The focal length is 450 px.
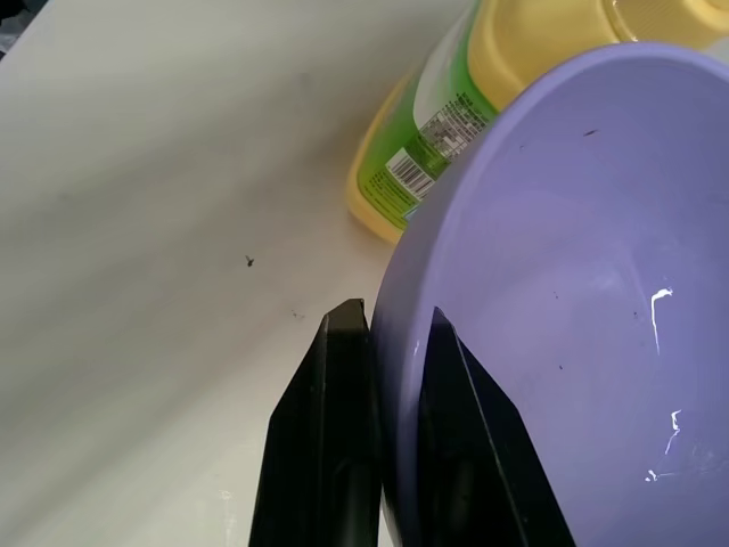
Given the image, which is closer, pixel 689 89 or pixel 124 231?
pixel 689 89

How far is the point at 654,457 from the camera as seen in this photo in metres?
0.146

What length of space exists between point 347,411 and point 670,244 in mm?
136

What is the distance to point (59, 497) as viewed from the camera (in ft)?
0.681

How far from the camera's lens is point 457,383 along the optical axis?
6.5 cm

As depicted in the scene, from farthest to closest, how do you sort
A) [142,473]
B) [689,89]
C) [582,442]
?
[142,473] > [582,442] > [689,89]

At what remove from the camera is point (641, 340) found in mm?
147

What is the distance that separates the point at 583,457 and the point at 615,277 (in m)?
0.057

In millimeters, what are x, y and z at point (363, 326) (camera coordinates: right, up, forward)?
(1, -9, 76)

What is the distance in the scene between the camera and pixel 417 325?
6.6 centimetres

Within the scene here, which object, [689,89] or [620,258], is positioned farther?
[620,258]

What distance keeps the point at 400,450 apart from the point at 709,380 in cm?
14.0

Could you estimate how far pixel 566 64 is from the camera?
0.075 meters

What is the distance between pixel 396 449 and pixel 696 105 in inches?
4.36

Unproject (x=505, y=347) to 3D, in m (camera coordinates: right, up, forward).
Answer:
(0.041, -0.021, 0.126)

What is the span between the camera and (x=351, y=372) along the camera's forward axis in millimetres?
66

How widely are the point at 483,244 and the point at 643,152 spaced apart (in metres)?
0.054

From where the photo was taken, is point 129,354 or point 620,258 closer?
point 620,258

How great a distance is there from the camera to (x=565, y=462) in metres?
0.134

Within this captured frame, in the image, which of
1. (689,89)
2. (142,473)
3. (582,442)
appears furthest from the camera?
(142,473)

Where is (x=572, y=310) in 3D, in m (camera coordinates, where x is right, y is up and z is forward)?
(0.065, -0.011, 0.136)

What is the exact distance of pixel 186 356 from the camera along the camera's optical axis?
0.775ft

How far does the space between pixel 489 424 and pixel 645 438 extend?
11.9 centimetres
